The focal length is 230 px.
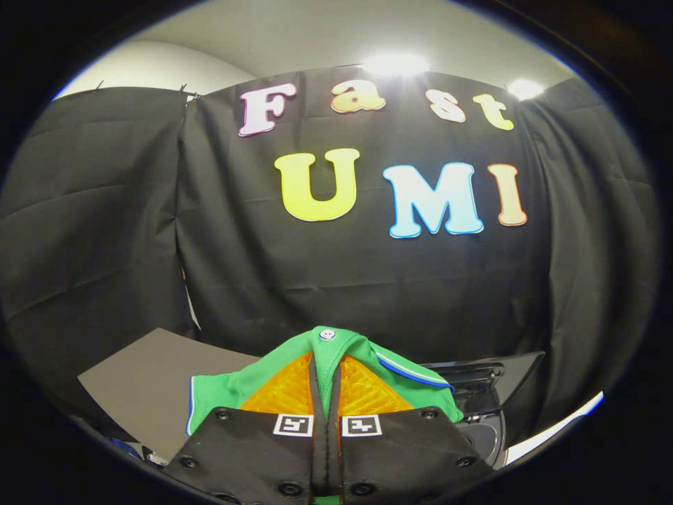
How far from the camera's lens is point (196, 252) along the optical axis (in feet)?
2.760

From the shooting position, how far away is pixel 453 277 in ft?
2.641

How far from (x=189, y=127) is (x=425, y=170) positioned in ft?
3.574

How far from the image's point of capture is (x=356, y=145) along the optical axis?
832 mm

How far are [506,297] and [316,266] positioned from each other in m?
0.843

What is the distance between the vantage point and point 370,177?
839 millimetres

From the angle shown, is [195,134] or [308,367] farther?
[195,134]

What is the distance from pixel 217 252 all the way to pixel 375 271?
0.648m

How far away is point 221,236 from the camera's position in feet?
2.831

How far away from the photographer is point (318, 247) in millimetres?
886

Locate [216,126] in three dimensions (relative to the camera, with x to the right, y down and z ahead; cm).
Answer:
(-54.6, -67.9, 80.2)

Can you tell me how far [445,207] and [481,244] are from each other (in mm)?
223

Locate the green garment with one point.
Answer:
(226, 393)

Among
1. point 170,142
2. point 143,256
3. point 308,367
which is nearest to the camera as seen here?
point 308,367

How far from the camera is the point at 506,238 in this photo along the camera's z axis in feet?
2.479

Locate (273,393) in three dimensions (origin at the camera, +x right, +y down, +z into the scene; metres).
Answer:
(-0.028, 0.073, 0.083)

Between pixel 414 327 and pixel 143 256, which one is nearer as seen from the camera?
pixel 143 256

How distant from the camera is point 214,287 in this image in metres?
0.882
